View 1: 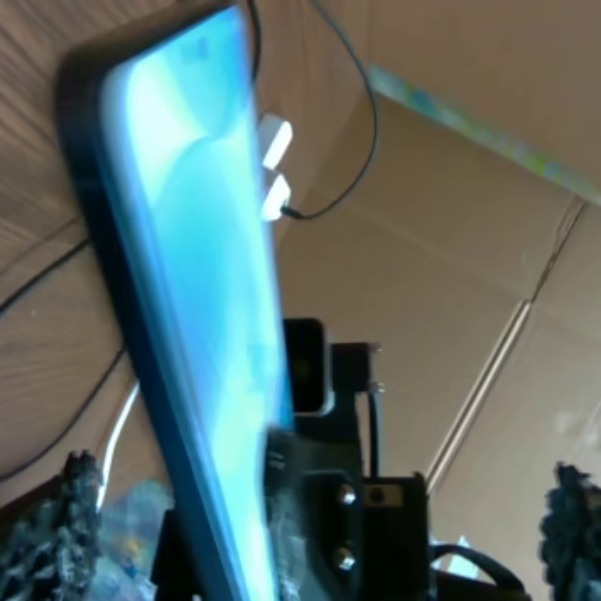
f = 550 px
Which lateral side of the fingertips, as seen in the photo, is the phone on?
left
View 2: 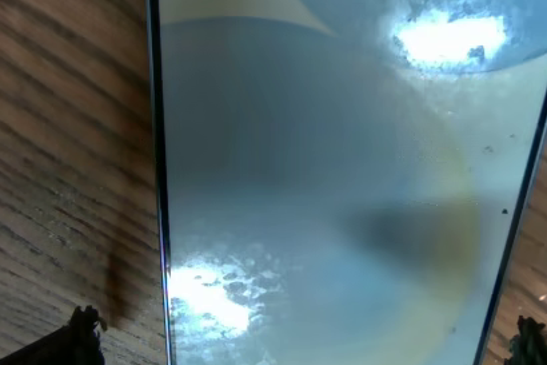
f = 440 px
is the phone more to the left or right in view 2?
right
